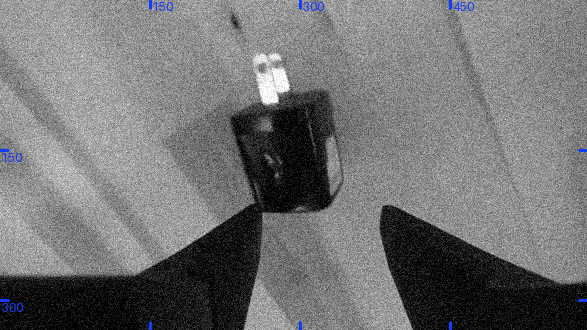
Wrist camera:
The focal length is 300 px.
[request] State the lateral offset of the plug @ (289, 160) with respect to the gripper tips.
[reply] Left 1.2 centimetres
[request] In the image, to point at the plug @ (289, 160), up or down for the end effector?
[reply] Up
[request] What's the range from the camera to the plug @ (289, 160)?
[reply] 10.6 centimetres
